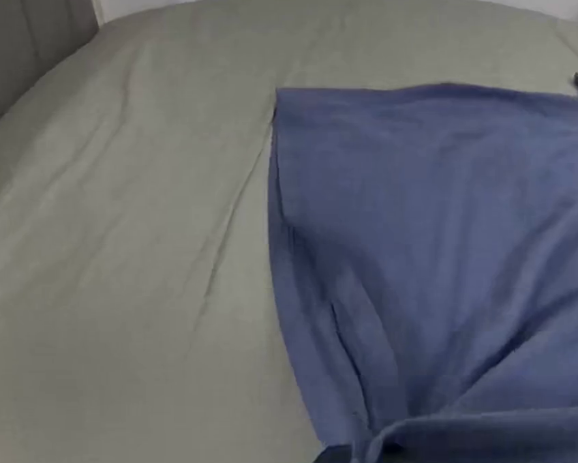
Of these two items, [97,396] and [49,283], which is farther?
[49,283]

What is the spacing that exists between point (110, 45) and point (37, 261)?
2.106 feet

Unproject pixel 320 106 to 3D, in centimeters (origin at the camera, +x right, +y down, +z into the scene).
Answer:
(3.1, -14.0, 42.0)

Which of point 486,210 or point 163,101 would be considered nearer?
point 486,210

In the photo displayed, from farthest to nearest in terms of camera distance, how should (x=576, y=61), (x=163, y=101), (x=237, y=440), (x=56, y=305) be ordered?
(x=576, y=61)
(x=163, y=101)
(x=56, y=305)
(x=237, y=440)

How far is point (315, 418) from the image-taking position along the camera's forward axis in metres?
0.20

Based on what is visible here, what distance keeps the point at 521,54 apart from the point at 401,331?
0.62 metres

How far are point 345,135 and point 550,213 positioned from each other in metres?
0.21

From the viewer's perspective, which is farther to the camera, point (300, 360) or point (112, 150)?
point (112, 150)

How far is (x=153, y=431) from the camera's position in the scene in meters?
0.20

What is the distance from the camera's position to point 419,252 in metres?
0.27

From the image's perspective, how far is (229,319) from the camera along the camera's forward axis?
0.25m

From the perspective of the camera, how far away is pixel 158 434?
0.20 metres

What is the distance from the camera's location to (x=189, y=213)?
1.072 ft

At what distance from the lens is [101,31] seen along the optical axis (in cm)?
90.2

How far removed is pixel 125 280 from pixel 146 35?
2.231 feet

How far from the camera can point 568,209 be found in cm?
28.8

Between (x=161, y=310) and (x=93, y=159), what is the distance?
245 millimetres

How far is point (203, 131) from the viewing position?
0.42 m

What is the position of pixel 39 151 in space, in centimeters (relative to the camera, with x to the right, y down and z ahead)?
(-33.7, -11.6, 45.8)

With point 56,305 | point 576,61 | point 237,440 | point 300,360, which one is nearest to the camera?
point 237,440

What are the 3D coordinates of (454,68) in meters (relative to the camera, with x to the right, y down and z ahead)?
(0.230, -0.248, 0.508)

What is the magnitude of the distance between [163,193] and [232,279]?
129 millimetres
